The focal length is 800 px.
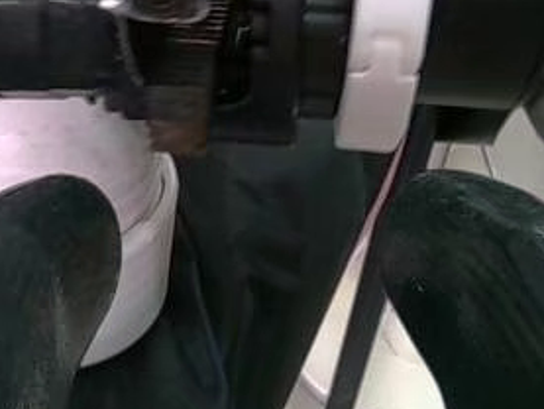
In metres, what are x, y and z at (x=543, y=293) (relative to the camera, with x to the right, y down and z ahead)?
(0.023, 0.008, 0.071)

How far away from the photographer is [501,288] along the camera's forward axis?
76mm

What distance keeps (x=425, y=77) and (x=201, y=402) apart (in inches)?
3.79

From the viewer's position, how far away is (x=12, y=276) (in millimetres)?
71

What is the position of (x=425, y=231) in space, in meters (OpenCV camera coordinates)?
(0.017, 0.003, 0.095)

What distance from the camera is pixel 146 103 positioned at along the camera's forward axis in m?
0.113

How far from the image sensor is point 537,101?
13.1cm

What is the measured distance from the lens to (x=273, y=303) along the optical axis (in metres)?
0.217

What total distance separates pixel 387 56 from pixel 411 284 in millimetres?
34

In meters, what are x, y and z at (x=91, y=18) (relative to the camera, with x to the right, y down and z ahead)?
(-0.023, -0.024, 0.099)

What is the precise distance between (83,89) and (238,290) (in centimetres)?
11.3

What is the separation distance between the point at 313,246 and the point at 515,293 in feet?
0.523

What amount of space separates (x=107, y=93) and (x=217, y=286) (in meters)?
0.104

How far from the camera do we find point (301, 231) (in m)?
0.232

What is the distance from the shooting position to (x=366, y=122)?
0.120 m

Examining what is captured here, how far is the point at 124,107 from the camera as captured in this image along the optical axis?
11.5 centimetres

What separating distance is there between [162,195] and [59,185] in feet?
0.281

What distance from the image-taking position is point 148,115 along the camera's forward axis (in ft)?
0.379
